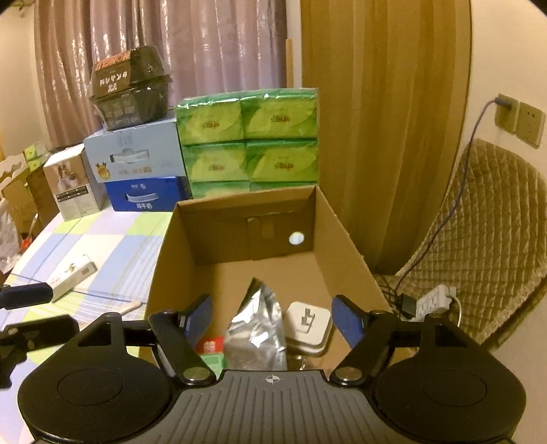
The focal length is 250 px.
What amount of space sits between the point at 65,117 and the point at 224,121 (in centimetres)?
182.0

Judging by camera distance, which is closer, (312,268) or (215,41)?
(312,268)

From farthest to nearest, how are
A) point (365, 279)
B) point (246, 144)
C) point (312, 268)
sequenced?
point (246, 144) → point (312, 268) → point (365, 279)

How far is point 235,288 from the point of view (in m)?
0.386

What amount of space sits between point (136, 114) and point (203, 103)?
166 mm

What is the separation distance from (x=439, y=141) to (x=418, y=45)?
293mm

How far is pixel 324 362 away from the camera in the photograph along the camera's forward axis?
277 millimetres

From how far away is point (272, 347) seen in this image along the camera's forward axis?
23.1 cm

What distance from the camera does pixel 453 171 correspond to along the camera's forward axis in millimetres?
666

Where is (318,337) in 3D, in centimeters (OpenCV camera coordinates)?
(5.2, 13.3, 27.6)

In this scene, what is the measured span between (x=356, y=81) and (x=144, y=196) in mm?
587

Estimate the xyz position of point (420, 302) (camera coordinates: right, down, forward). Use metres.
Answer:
(0.407, 0.217, 0.607)

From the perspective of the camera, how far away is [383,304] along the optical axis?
0.199 metres

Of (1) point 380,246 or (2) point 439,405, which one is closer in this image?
(2) point 439,405

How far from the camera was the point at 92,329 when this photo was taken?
63 millimetres

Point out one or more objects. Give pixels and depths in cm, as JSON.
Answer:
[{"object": "cardboard box", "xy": [345, 240], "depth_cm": 28.1}, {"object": "black package", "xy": [131, 90], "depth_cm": 40.9}, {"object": "quilted chair", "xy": [480, 247], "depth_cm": 47.0}, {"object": "white plug-in night light", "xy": [309, 327], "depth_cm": 28.7}]

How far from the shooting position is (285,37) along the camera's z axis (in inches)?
43.56

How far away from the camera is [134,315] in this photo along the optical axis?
1.125 ft
